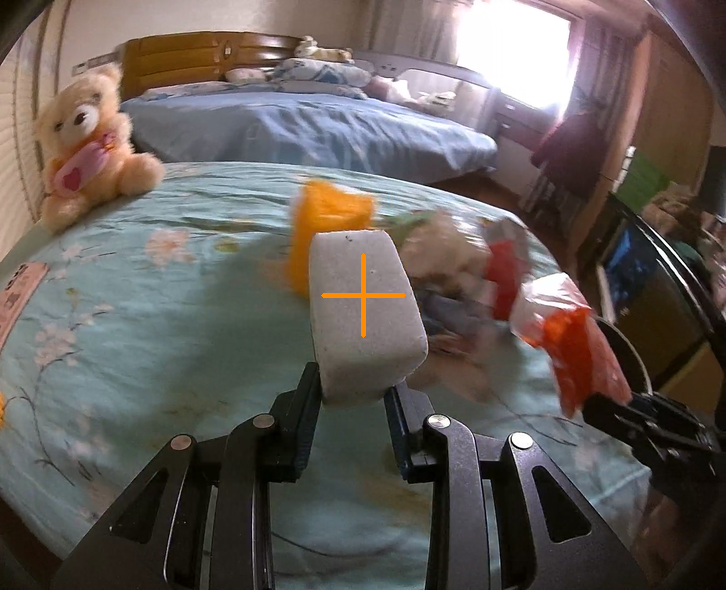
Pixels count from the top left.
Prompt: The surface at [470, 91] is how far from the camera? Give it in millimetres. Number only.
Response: 1460

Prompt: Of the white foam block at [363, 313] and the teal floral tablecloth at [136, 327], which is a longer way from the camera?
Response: teal floral tablecloth

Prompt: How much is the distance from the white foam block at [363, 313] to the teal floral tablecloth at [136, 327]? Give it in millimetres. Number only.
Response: 176

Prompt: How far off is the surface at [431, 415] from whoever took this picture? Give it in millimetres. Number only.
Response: 80

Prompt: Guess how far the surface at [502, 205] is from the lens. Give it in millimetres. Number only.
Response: 2004

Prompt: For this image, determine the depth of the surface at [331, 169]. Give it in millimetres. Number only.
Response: 413

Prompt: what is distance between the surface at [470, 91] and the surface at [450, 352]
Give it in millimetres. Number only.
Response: 2137

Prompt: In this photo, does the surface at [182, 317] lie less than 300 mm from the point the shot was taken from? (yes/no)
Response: yes

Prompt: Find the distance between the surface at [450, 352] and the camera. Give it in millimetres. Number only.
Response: 180

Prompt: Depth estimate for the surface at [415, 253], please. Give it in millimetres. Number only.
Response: 196

